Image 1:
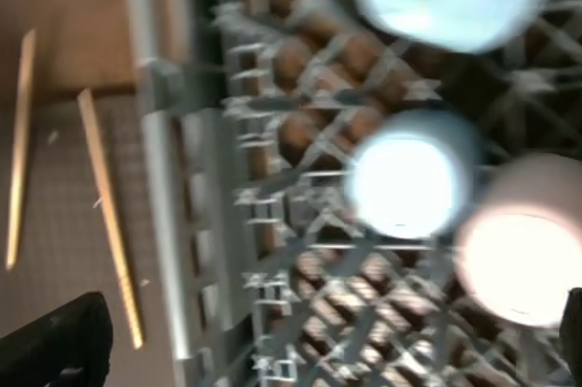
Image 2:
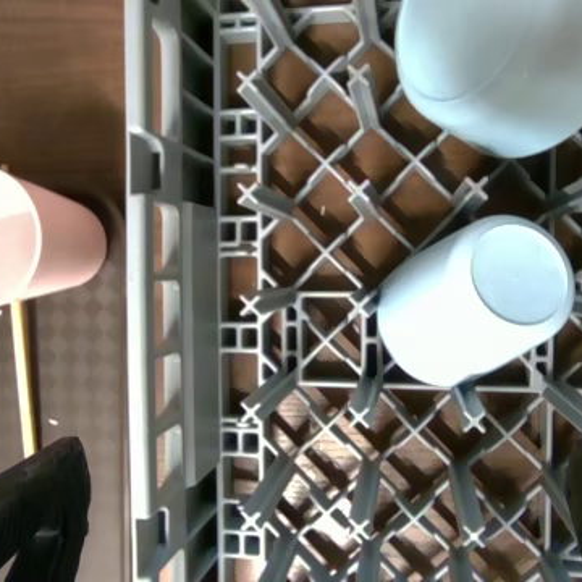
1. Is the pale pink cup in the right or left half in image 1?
right
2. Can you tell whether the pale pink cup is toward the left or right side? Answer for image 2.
left
